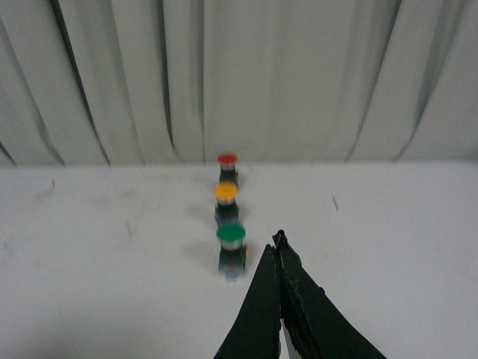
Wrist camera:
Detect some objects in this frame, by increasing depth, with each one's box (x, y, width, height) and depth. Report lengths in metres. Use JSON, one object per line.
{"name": "green push button", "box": [217, 224, 29, 27], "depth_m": 0.376}
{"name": "yellow push button", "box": [214, 182, 24, 20], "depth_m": 0.471}
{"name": "red push button", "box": [217, 153, 20, 12], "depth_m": 0.561}
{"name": "grey curtain", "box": [0, 0, 478, 165], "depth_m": 0.565}

